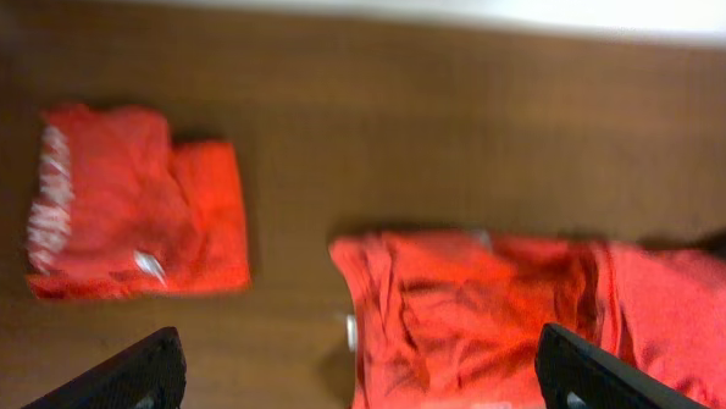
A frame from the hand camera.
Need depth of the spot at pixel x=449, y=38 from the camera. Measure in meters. 0.554 meters
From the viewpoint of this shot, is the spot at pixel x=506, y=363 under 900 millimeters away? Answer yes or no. yes
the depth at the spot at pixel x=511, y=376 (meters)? 0.433 meters
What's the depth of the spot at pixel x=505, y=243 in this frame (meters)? 0.487 meters
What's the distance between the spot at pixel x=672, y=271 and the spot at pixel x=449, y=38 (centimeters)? 40.2 centimeters
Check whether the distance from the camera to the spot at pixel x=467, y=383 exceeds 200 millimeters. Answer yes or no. yes
